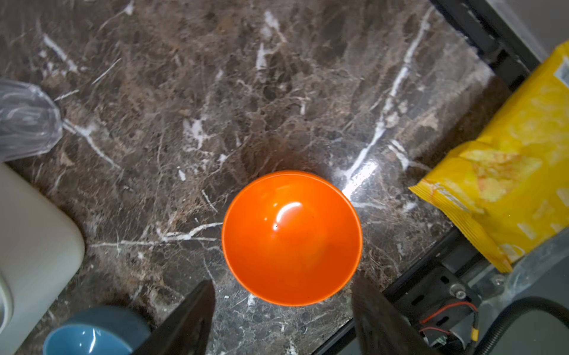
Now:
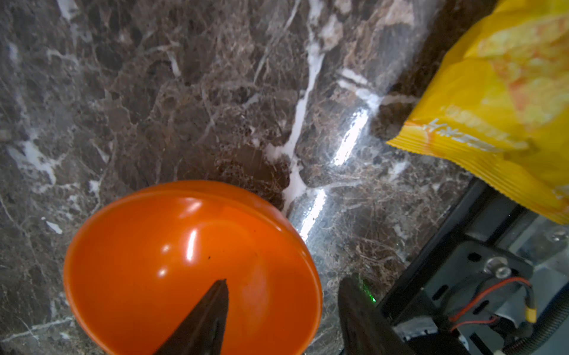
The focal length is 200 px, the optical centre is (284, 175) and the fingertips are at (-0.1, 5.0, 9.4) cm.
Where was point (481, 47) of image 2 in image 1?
[468, 154]
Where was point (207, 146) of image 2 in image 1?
[301, 157]
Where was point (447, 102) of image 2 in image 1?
[446, 175]
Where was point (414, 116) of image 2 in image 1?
[427, 177]
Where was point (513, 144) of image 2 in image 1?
[476, 209]
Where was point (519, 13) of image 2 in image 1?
[487, 145]
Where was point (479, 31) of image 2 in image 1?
[468, 146]
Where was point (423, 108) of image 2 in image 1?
[433, 175]
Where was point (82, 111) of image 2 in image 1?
[239, 114]
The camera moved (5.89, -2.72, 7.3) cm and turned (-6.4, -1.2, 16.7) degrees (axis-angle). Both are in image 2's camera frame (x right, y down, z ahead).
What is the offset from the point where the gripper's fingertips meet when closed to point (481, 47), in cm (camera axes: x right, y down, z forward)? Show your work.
Same point in image 1: (468, 154)
Lens distortion: small, but non-square pixels can throw off triangulation
Depth by eye ~ 8.4 cm
Right of the camera ~ 8.3 cm
Down from the camera ~ -5.1 cm
Offset = (right, down, depth) - fingertips = (8.3, -5.1, 8.4) - (-0.1, 5.0, 9.4) = (8.4, -10.1, -1.0) cm
Would the fingertips close on that exact spot? no
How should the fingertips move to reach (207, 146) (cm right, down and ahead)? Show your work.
Same point in image 1: (301, 157)
Lens distortion: small
With the camera's turn undone = (301, 157) rotated by (6.4, 1.2, -16.7) degrees = (296, 130)
Parallax in x = 296 - 207 = 89 px
Pixels from centre = 296 - 284 = 12 px
Depth = (focal length * move right - pixels from centre * move ahead) / parallax = (200 * 5.89 - 12 * 7.3) / 89 = (1178 - 87.6) / 89 = 1090.4 / 89 = 12.3 cm
Right of the camera = (x - centre x) * depth / focal length = (207 - 284) * 12.3 / 200 = -4.7 cm
Down from the camera = (y - centre y) * depth / focal length = (146 - 175) * 12.3 / 200 = -1.8 cm
Offset = (right, down, depth) - fingertips = (-4.7, -1.8, 12.3) - (-0.1, 5.0, 9.4) = (-4.6, -6.8, 2.9) cm
Would the fingertips close on that exact spot? no
